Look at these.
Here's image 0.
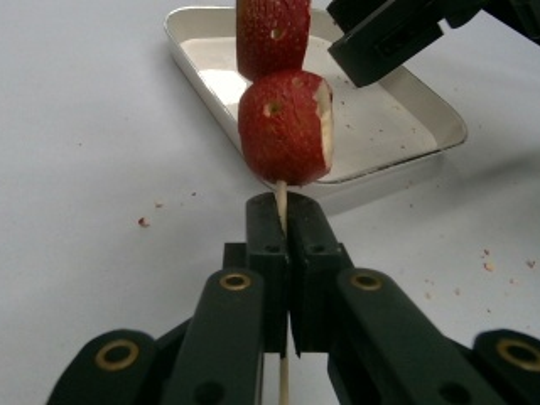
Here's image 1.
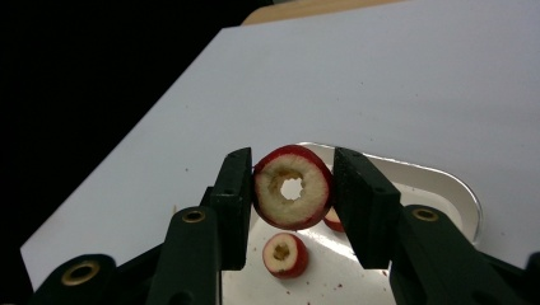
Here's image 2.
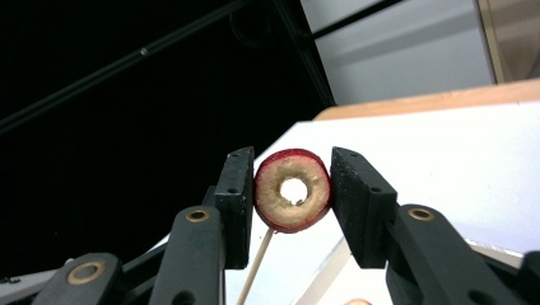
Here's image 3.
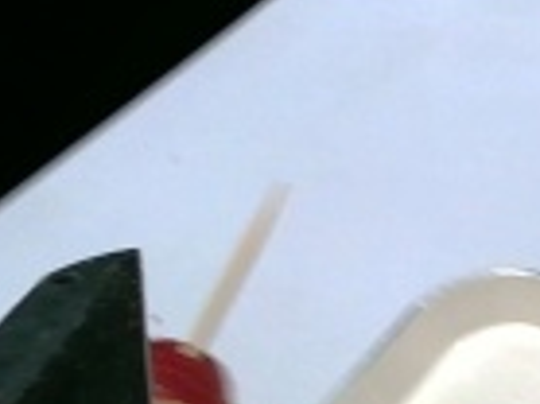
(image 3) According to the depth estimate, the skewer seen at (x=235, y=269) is 36.1 centimeters from the camera.
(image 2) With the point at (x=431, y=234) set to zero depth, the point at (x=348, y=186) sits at 2.5 centimeters.
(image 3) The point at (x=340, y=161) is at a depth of 39.4 centimeters.
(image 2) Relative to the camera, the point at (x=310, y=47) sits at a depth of 148.6 centimeters.
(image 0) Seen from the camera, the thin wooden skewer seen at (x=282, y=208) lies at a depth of 9.4 centimeters.
